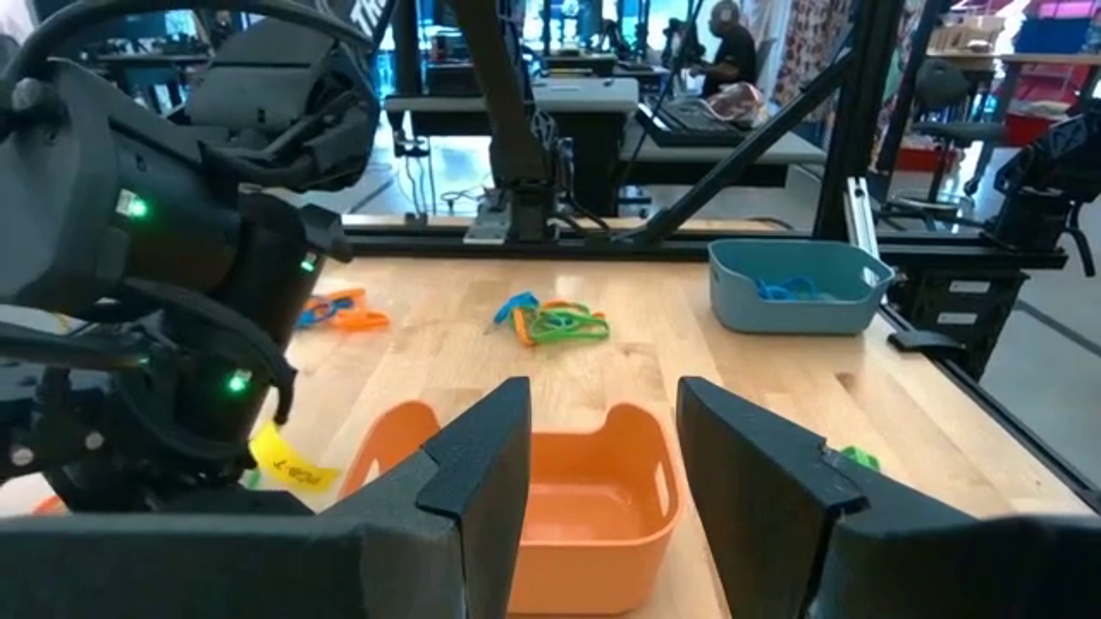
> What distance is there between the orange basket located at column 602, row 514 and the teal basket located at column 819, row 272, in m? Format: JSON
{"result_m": 0.391}
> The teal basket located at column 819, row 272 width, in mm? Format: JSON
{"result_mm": 151}
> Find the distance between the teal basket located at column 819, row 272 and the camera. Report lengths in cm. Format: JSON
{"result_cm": 57.3}
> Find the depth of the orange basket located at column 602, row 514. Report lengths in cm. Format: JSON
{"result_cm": 31.3}
